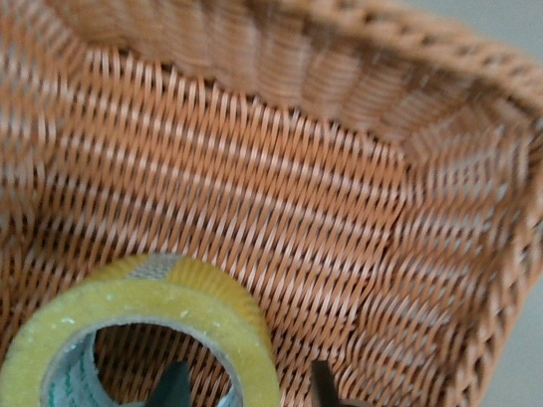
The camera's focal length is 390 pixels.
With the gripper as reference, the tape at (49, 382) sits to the left.
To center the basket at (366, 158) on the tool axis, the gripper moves 5.7 cm right and 9.7 cm up.
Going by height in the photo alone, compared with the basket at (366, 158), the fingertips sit lower.
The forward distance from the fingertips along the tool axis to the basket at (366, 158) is 4.0 cm.
